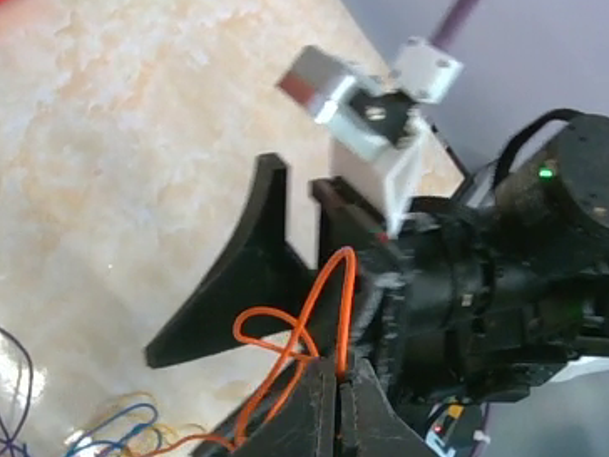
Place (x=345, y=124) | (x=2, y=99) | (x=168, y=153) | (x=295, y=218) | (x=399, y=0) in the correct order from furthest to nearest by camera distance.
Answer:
(x=399, y=0) → (x=295, y=218) → (x=168, y=153) → (x=2, y=99) → (x=345, y=124)

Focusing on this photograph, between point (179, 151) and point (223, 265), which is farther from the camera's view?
point (179, 151)

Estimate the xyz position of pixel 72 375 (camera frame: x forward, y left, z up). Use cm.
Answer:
(38.5, 13.6, -8.7)

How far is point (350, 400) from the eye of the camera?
112 millimetres

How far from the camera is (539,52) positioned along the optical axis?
0.673m

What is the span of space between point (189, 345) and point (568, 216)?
195 mm

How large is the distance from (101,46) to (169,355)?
252 mm

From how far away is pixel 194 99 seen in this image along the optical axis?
516mm

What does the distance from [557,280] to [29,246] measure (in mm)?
299

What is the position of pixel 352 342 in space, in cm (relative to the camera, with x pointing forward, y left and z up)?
(25.1, -1.9, -4.4)

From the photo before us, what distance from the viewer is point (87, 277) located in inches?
16.21

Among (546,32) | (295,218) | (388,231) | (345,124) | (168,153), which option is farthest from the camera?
(546,32)

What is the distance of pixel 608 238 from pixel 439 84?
0.093 meters

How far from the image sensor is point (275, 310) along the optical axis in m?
0.344

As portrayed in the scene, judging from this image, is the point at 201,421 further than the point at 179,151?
No

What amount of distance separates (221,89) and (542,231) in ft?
1.091

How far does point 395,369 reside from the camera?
258mm

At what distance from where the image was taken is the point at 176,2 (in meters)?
0.539

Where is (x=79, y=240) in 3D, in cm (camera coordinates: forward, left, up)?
(41.8, 14.1, -0.8)

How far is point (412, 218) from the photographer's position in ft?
0.977

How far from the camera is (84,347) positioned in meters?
0.395

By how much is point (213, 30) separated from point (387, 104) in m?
0.337

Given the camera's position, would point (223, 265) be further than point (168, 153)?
No
